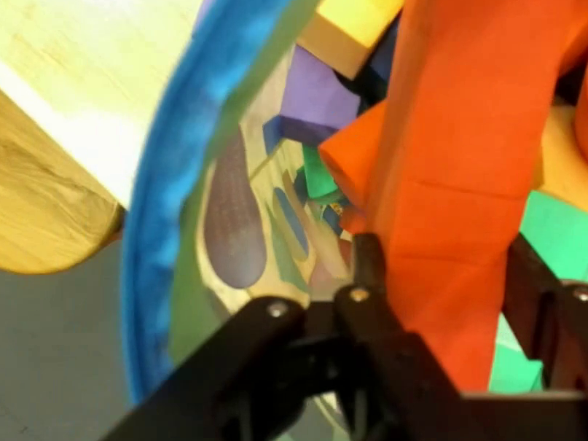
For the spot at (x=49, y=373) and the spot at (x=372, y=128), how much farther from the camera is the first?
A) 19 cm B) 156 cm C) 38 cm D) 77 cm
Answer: B
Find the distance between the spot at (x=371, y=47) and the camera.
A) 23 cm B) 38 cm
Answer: A
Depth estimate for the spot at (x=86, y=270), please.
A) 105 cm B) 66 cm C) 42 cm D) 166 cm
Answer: D
